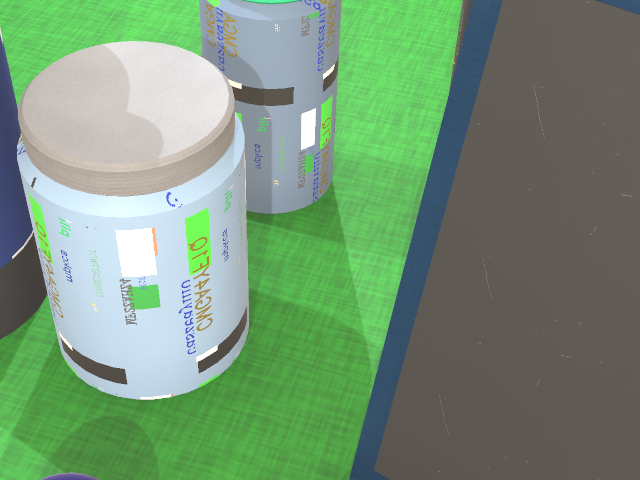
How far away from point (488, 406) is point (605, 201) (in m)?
0.09

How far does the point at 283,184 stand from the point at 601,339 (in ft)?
0.72

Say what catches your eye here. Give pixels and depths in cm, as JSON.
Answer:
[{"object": "jar", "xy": [139, 215], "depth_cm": 35.8}]

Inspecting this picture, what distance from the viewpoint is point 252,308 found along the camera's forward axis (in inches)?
18.81

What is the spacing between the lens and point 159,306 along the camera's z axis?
15.45 inches

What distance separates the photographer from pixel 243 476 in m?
0.41

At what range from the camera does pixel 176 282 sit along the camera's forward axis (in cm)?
38.7

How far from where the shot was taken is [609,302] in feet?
1.03

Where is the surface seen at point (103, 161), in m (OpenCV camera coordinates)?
(-0.074, -0.027, 0.348)

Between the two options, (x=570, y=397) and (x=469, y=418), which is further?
(x=469, y=418)

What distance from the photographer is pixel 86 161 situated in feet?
1.14

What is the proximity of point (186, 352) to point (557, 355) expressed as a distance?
0.16 m

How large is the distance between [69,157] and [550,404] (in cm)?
18.2

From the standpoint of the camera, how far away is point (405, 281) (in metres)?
0.35

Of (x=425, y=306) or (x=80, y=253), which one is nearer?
(x=425, y=306)

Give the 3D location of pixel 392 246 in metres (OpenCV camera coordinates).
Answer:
(0.036, 0.003, 0.510)

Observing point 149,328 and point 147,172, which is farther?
point 149,328

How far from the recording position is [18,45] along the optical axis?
626 mm
